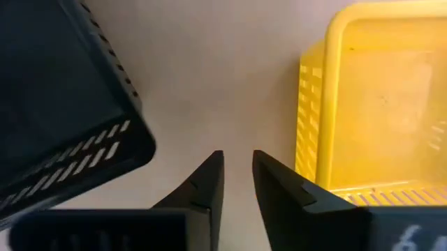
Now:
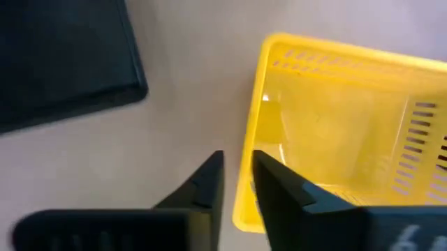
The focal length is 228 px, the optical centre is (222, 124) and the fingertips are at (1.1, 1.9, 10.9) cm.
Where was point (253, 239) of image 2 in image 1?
out of view
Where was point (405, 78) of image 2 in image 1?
out of view
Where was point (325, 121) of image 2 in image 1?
[395, 102]
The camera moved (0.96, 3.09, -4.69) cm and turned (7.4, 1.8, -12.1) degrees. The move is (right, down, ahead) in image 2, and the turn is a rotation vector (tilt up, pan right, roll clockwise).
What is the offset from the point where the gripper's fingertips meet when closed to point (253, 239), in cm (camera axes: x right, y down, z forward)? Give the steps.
In image 1: out of view, so can't triangulate
Depth by eye: about 19.7 cm
Right of the camera: about 2.7 cm
Down from the camera: about 10.1 cm
From the fingertips = (right, down, depth) - fingertips = (2.7, 10.1, 19.7) - (1.1, 1.9, 10.9) = (1.6, 8.2, 8.8) cm
Would the fingertips close on that exact spot? no
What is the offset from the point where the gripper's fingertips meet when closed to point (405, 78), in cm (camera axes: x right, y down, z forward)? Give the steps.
In image 1: out of view, so can't triangulate
Depth by eye: about 14.4 cm
Right of the camera: about 11.8 cm
Down from the camera: about -2.9 cm
From the fingertips = (right, down, depth) - fingertips = (11.8, -2.9, 14.4) - (1.1, 1.9, 10.9) = (10.7, -4.8, 3.5) cm
Would the fingertips close on that exact spot? no
